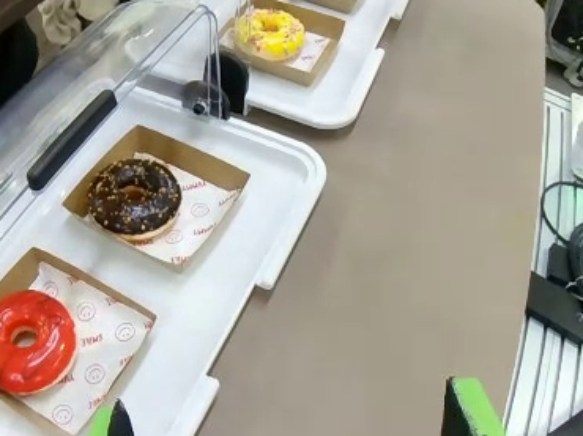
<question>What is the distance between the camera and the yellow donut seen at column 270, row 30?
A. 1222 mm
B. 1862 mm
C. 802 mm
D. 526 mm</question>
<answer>C. 802 mm</answer>
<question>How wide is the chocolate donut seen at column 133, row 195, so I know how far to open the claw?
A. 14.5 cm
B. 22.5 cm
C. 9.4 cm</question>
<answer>C. 9.4 cm</answer>
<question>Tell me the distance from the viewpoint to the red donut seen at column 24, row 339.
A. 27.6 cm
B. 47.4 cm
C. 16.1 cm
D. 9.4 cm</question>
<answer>B. 47.4 cm</answer>
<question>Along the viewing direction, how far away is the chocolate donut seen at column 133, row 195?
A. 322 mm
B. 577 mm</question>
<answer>B. 577 mm</answer>
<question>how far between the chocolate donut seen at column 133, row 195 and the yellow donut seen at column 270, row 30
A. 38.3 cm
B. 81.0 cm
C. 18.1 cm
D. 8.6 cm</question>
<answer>A. 38.3 cm</answer>
